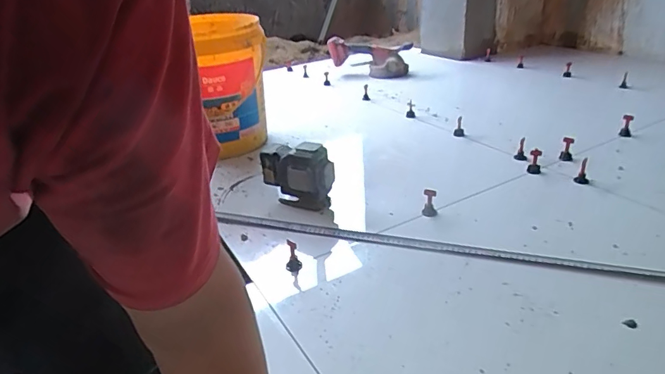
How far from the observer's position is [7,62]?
17.6 cm

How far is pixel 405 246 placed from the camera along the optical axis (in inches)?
34.28

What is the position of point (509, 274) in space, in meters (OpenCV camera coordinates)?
(0.295, 0.147, 0.774)

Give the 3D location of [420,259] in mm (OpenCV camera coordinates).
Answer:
(158, 130, 834)

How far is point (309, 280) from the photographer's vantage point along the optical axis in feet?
2.78

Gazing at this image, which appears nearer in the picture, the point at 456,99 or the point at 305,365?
the point at 305,365

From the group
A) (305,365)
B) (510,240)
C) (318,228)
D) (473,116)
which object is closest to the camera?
(305,365)

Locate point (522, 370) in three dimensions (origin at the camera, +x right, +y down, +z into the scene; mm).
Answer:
(246, 238, 601)

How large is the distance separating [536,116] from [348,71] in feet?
2.83

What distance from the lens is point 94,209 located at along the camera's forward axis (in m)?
0.25

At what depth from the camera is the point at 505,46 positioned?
2123 mm

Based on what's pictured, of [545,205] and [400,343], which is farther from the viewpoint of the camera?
[545,205]

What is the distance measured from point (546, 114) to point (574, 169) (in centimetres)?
52.4

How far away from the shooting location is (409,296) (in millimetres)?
749

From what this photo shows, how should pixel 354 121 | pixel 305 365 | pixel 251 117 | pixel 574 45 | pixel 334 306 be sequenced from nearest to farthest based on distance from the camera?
pixel 305 365 < pixel 334 306 < pixel 251 117 < pixel 354 121 < pixel 574 45

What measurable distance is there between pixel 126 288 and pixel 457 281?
23.50 inches

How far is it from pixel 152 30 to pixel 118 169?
74 mm

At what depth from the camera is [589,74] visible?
5.434 ft

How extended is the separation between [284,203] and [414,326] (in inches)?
18.36

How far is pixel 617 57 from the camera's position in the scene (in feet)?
6.13

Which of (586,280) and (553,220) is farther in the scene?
(553,220)

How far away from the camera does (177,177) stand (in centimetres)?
25.5

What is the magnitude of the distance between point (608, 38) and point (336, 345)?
5.972 feet
